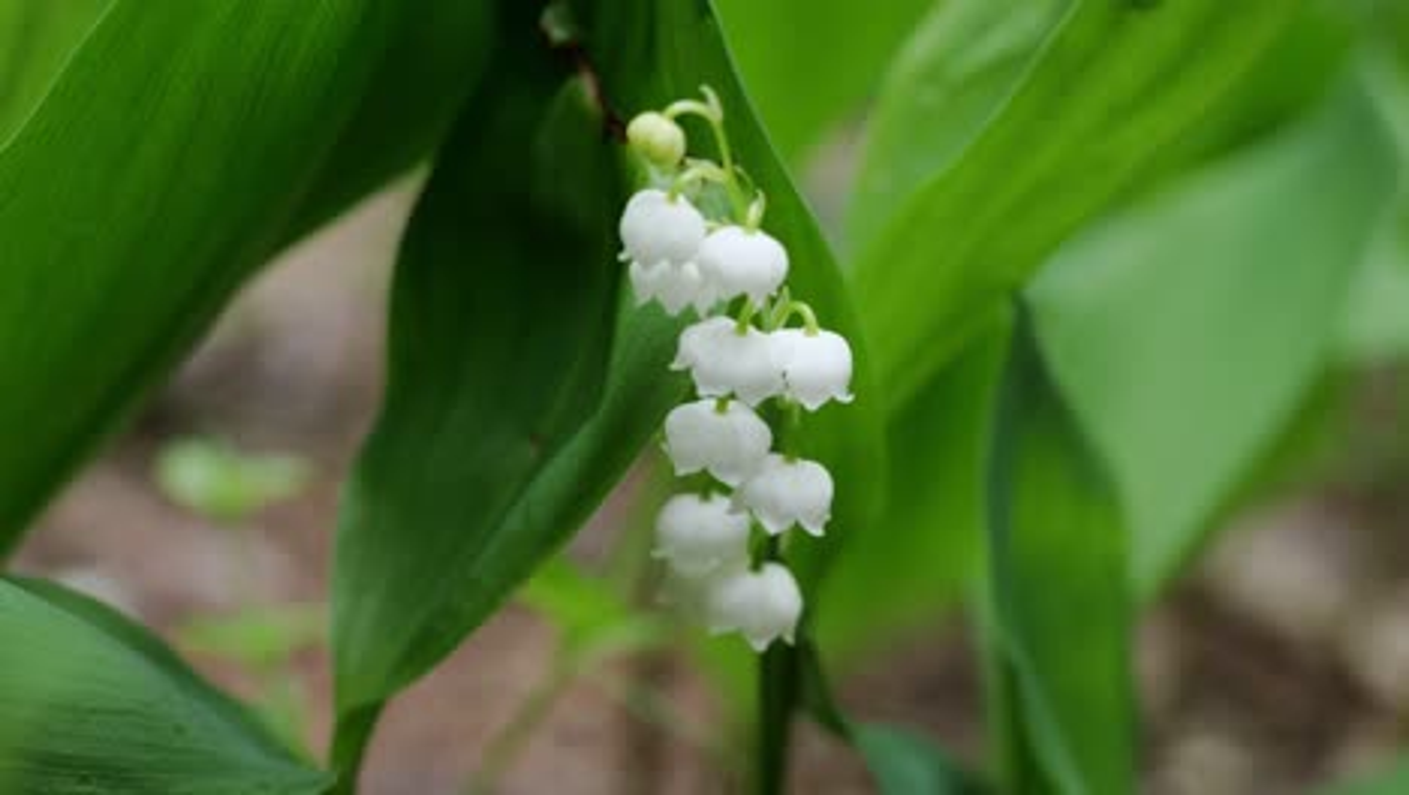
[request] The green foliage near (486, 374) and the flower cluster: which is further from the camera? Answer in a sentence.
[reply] The green foliage is the more distant one.
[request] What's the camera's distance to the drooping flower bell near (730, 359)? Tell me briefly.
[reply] 0.228 m or so.
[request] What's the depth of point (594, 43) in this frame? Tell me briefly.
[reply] Roughly 0.259 m from the viewpoint.
